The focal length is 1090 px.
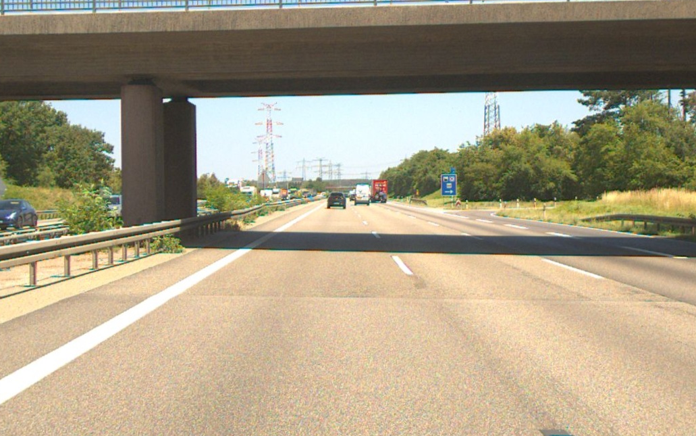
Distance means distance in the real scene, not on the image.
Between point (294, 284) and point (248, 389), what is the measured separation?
1000cm

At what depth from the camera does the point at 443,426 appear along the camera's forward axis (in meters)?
7.39

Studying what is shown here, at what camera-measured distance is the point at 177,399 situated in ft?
26.6

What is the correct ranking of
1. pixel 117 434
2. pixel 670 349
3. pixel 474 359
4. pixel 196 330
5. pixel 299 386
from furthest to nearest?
1. pixel 196 330
2. pixel 670 349
3. pixel 474 359
4. pixel 299 386
5. pixel 117 434

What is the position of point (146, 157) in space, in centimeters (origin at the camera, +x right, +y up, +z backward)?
(-572, 163, -3111)

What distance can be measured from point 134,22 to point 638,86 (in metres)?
17.6

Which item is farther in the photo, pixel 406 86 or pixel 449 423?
pixel 406 86

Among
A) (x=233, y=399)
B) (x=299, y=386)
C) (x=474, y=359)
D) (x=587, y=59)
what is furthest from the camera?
(x=587, y=59)

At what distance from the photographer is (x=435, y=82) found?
3749 centimetres

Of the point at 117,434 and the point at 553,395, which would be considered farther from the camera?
the point at 553,395

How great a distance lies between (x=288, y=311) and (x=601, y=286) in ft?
23.2

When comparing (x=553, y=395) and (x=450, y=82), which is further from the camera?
(x=450, y=82)

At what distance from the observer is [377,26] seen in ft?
92.6

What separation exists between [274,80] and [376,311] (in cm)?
1881

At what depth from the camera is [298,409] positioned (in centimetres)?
784

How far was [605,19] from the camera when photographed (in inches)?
1085

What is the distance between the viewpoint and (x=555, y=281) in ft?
66.6

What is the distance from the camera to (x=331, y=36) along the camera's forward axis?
29.4 meters

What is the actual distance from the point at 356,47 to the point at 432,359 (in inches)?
815

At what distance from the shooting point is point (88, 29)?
95.1ft

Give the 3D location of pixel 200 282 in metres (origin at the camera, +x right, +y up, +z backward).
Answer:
(-2.54, -1.06, -18.94)

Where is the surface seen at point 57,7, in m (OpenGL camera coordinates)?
(-8.59, 5.95, -32.45)

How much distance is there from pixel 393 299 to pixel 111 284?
16.8 feet
